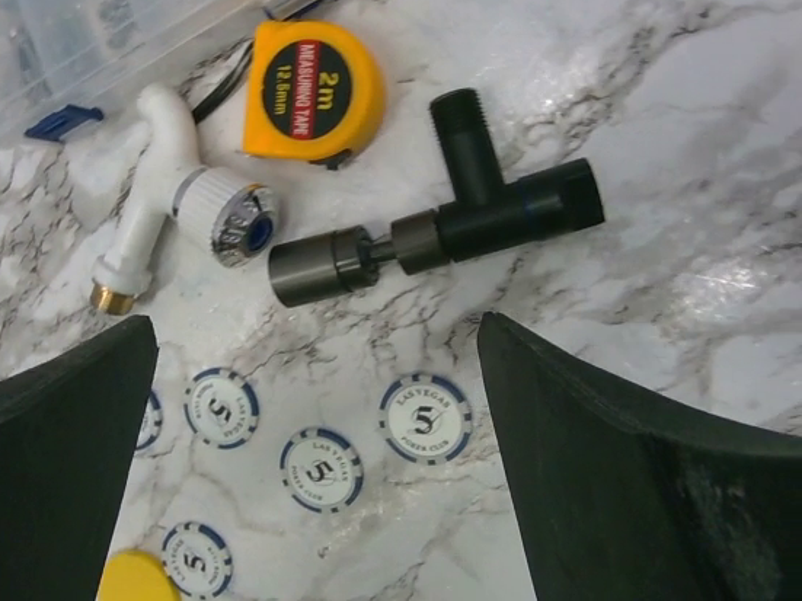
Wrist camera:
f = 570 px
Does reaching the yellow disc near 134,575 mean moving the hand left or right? Left
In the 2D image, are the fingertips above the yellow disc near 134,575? Yes
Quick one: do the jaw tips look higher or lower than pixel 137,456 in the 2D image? Higher
